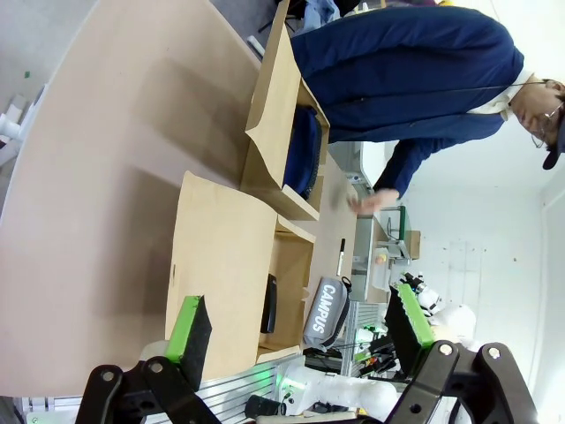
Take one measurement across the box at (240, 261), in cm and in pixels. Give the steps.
Actual span ≈ 24.3 cm
Edge pixels: (226, 376), (249, 196)
Apparent span = √((249 - 226)² + (376 - 196)²) = 181 px
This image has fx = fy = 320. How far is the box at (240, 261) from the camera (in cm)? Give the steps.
Distance from the camera = focal length × actual span / apparent span = 320 × 24.3 / 181 = 43.0 cm
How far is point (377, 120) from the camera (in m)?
0.780
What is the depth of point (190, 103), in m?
0.443
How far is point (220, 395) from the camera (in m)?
0.735
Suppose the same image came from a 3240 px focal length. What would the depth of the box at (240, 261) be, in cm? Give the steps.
Distance from the camera = focal length × actual span / apparent span = 3240 × 24.3 / 181 = 435.0 cm
